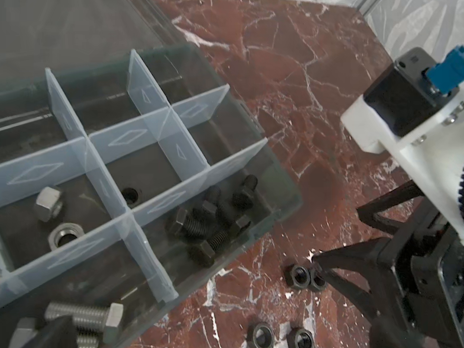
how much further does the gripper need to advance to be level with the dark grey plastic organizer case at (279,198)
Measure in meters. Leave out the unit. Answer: 0.190
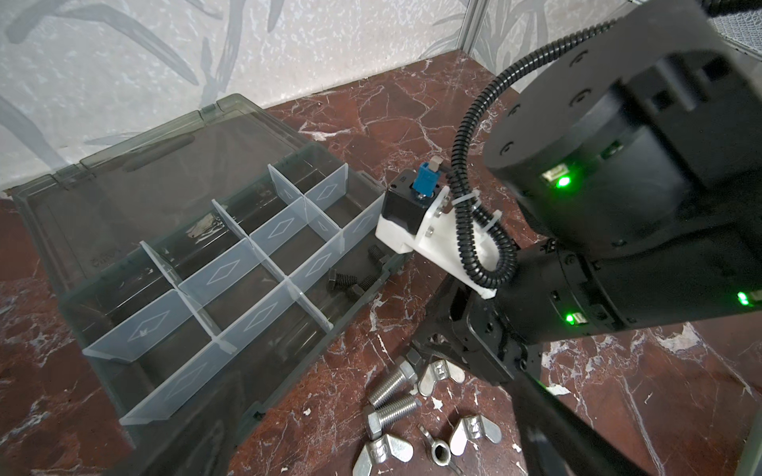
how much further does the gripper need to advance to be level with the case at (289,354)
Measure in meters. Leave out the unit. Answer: 0.135
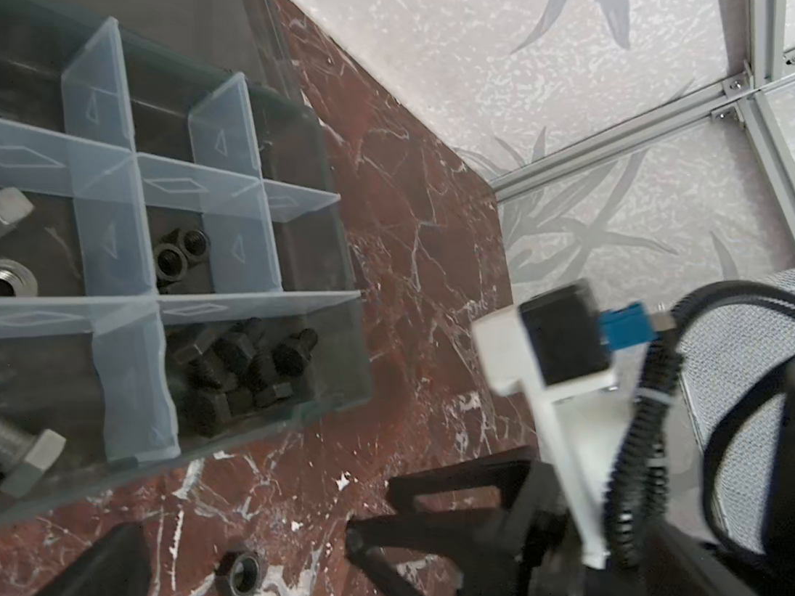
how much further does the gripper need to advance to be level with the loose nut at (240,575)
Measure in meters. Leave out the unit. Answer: 0.108
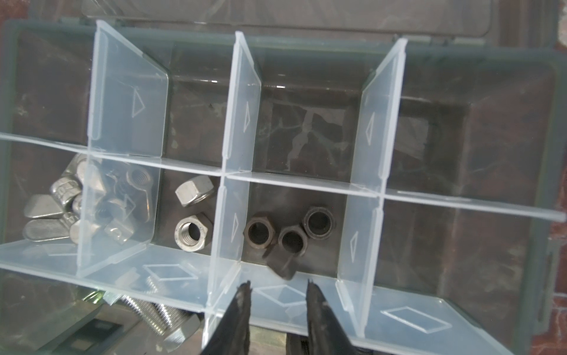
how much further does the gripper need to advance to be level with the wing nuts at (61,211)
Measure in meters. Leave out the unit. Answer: 0.051
